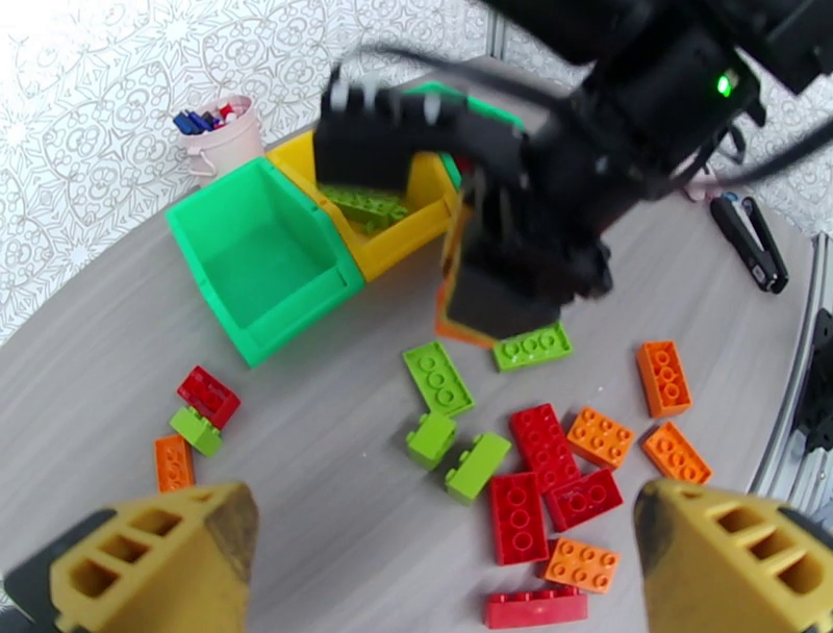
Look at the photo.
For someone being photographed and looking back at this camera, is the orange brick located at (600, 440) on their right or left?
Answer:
left
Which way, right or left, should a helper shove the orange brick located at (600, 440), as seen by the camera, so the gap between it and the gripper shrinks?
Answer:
left
